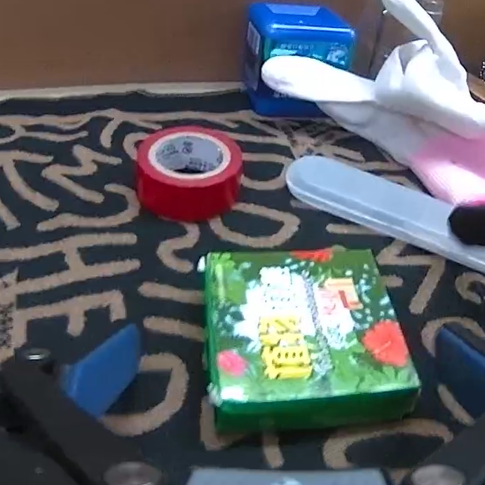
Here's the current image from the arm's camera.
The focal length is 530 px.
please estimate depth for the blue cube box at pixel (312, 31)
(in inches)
10.9 inches.
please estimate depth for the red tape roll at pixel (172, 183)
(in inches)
8.2 inches.
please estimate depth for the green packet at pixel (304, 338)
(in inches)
6.1 inches.
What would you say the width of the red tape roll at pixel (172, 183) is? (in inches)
1.7 inches.
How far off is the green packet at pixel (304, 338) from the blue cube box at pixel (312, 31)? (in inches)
7.2 inches.
